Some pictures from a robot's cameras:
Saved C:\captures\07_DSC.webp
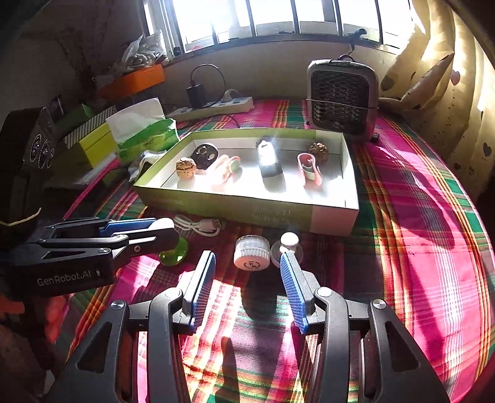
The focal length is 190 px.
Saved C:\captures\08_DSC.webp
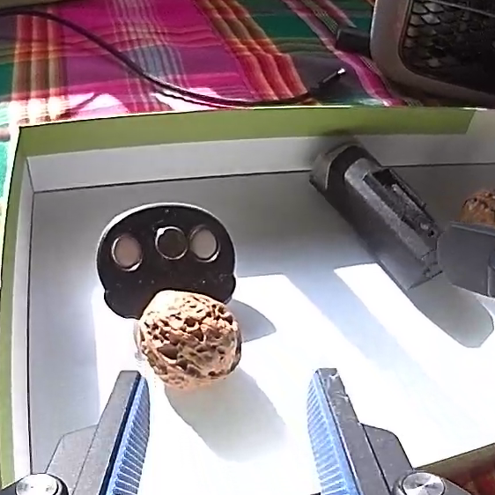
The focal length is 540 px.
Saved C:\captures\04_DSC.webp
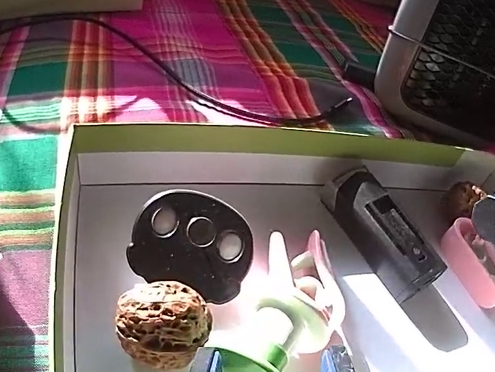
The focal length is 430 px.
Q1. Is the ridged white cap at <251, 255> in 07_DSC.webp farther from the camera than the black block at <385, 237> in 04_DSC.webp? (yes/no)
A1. No

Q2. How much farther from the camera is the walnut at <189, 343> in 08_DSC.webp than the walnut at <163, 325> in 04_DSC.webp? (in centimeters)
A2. 2.5 cm

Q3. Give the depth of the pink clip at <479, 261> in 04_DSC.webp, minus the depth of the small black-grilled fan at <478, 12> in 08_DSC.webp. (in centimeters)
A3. -5.6 cm

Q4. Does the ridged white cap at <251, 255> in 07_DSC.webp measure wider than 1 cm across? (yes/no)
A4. Yes

